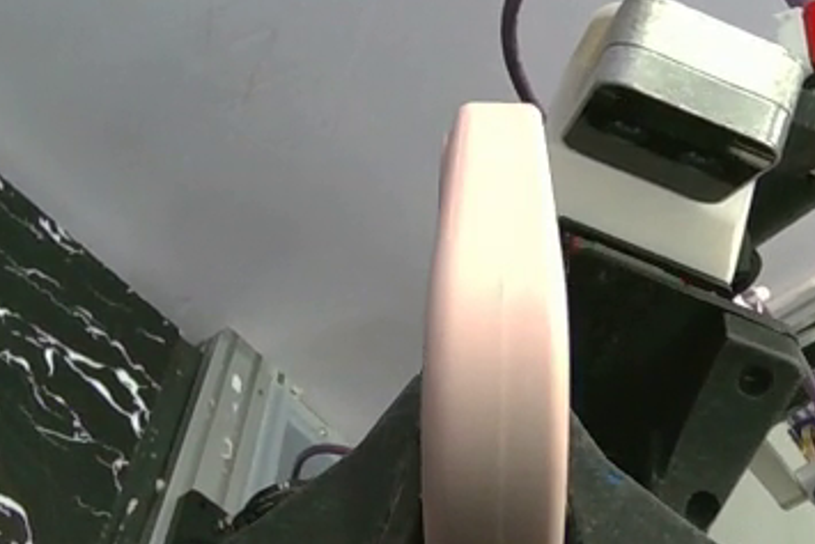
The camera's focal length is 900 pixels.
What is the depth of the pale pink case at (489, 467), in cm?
8.2
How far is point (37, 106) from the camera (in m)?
0.658
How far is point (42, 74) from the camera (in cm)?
64.6
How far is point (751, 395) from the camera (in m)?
0.209
